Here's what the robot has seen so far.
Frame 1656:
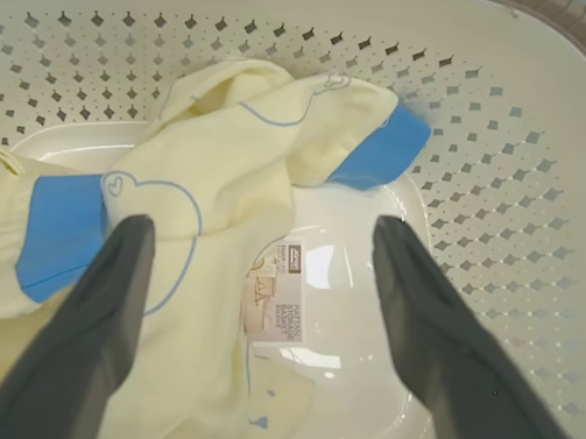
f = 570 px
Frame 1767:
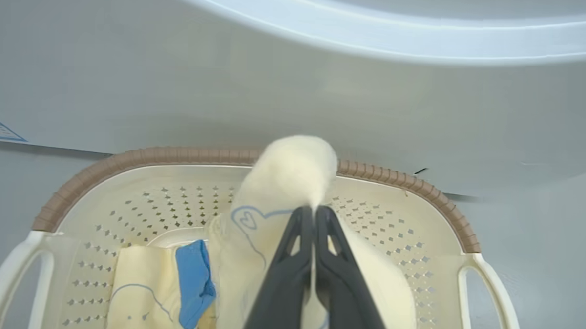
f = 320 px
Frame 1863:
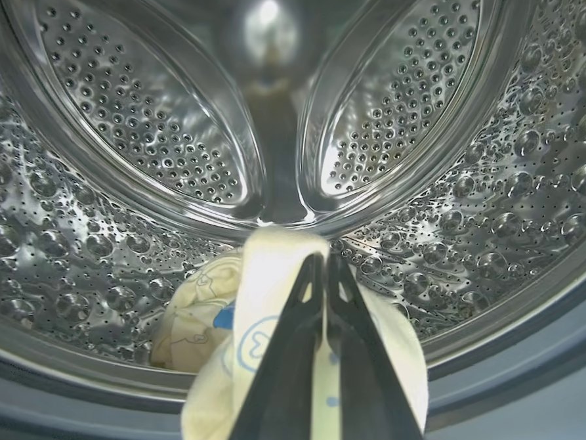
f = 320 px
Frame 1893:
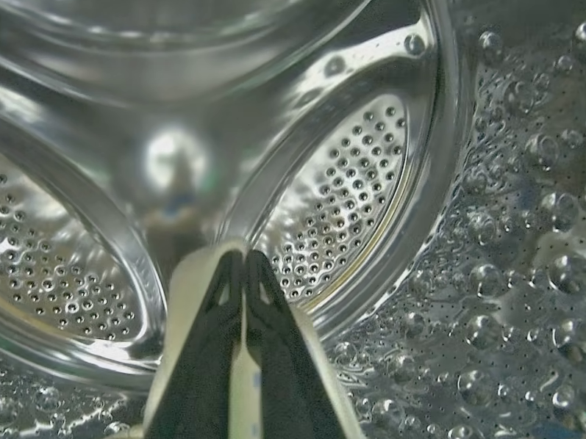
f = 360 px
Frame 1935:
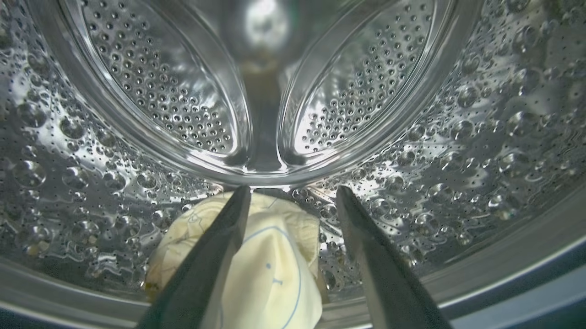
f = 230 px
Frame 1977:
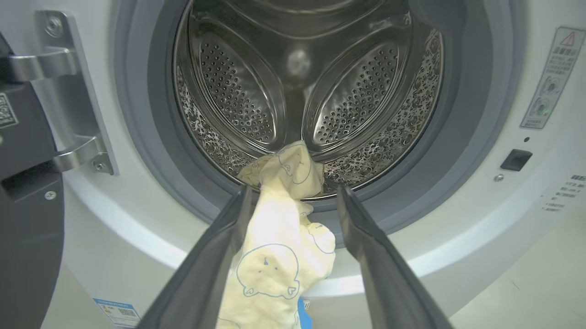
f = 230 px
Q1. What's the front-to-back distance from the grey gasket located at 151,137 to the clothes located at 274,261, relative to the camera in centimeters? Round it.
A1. It's 4 cm deeper.

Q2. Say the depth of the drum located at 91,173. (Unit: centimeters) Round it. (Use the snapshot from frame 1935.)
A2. 25 cm, roughly.

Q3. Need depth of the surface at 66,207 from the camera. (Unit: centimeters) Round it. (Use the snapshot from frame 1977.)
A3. Depth: 22 cm.

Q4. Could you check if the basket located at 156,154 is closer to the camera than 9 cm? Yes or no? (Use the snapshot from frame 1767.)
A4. No.

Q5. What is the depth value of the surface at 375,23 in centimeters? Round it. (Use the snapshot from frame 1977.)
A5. Around 48 cm.

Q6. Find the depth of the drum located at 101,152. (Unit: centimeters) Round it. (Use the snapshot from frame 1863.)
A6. It's 39 cm away.

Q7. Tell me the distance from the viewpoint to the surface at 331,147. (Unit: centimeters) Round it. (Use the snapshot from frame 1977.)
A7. It's roughly 62 cm from the lens.

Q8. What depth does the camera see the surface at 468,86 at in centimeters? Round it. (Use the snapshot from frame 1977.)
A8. 21 cm or so.

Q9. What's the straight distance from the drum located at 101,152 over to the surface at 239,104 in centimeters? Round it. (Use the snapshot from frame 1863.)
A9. Around 18 cm.

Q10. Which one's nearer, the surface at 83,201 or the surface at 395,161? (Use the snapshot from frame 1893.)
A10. The surface at 83,201 is closest.

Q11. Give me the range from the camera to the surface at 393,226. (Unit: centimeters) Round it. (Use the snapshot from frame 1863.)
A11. I'd say 41 cm.

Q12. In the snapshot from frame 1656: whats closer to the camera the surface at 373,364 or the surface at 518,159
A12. I'd say the surface at 518,159.

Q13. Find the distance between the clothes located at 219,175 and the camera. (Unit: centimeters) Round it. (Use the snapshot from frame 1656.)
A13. Maybe 24 cm.

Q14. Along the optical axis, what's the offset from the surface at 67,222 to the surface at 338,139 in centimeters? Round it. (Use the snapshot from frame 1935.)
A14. The surface at 338,139 is 20 cm farther back.

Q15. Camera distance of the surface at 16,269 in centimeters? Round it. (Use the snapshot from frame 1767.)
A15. I'd say 16 cm.

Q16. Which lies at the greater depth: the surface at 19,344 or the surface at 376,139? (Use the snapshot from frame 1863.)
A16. The surface at 376,139 is the more distant one.

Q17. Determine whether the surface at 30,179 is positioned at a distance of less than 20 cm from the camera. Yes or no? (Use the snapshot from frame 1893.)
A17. No.

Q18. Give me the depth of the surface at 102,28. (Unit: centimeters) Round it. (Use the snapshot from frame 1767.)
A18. The surface at 102,28 sits about 15 cm away.

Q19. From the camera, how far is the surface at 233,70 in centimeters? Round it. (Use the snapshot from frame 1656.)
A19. 25 cm.

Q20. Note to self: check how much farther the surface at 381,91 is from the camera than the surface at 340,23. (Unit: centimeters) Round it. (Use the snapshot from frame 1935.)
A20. Estimated 7 cm.

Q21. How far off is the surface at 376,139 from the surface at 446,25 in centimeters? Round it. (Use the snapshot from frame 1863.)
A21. About 15 cm, straight-line.

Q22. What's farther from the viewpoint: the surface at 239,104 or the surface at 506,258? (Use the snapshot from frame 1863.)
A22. Probably the surface at 239,104.

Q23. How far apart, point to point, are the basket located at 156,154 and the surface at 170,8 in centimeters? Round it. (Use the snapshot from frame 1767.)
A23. Roughly 9 cm in a straight line.

